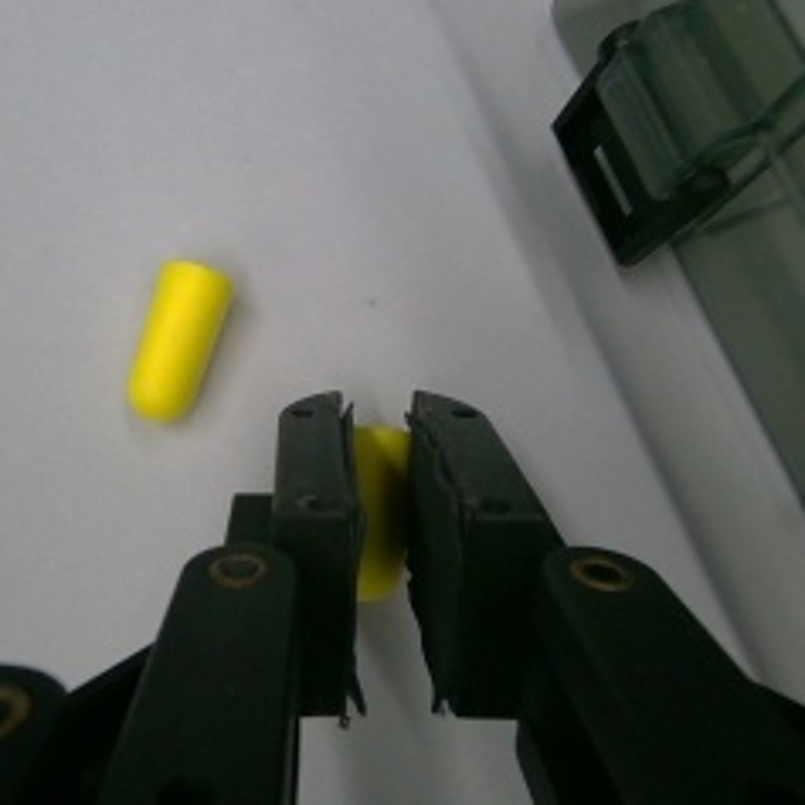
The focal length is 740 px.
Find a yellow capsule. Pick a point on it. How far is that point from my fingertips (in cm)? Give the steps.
Where the fingertips would meet: pixel (359, 440), depth ≈ 11.2 cm
Yellow capsule: pixel (188, 300), depth ≈ 11.3 cm
Forward = object depth - fingertip depth = 11.3 - 11.2 = 0.1 cm
Right of the fingertips ≈ -2.6 cm
Down from the fingertips ≈ -2.1 cm
Straight-line distance = √(forward² + right² + down²) = √(0.1² + (-2.6)² + (-2.1)²) = 3.3 cm
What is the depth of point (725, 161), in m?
0.094
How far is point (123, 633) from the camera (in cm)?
11.3
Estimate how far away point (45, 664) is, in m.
0.113
